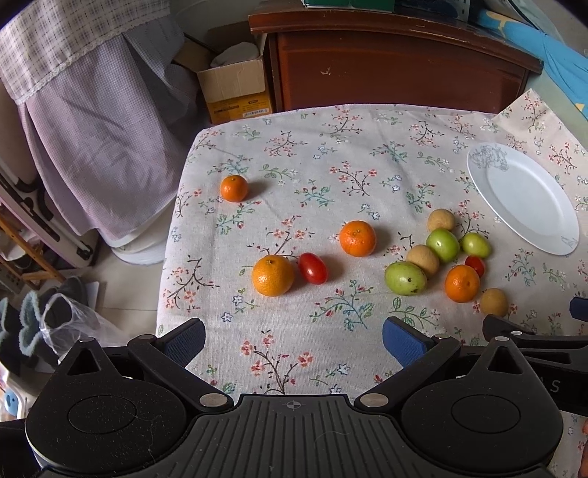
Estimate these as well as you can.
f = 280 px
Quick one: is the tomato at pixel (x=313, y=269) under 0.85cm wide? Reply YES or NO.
NO
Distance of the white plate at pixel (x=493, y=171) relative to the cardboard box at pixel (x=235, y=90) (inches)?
Best guess: 18.0in.
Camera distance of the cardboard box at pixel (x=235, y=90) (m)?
Looks like 0.445m.
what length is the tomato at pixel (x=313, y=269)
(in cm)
Around 2.9cm, longest side.
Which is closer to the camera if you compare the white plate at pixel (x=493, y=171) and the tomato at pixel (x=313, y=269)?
The closer one is the tomato.
